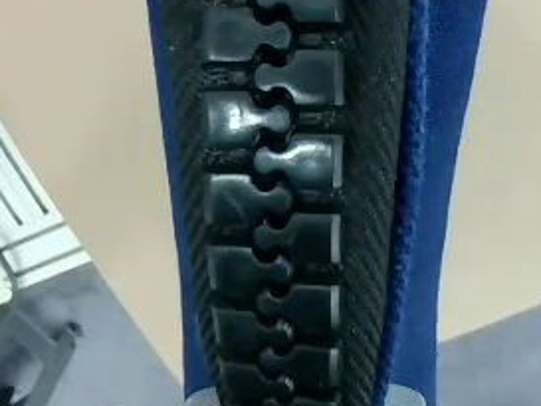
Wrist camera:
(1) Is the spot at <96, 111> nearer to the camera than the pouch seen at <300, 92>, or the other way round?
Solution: the pouch seen at <300, 92>
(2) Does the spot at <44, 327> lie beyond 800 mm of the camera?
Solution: yes
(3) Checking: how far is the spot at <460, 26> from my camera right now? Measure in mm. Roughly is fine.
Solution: 118 mm
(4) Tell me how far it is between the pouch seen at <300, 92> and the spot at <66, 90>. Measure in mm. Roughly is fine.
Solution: 397 mm
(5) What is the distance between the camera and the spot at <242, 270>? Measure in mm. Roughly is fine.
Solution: 74 mm
